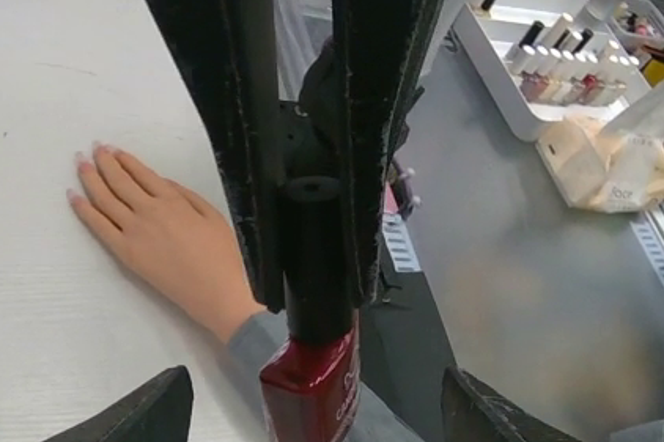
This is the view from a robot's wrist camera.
If you scatter-plot the objects' pixel coordinates on matplotlib's default y-up axes without inverting them, which of the nails @ 82,159 or the dark red bottle @ 313,390 is plotted higher?
=> The dark red bottle.
If this image were displayed normally, would the nails @ 82,159 show up on the left or right half?
=> Left.
With the origin at the nails @ 82,159 and x increasing to the left in the image, is the dark red bottle @ 313,390's x coordinate negative or positive?
=> Negative.
Plotting raw top-origin pixel (x, y) centers on a standard y-up chart, which point sits nearer the chart's bottom, the dark red bottle @ 313,390 or the nails @ 82,159?
=> The nails.
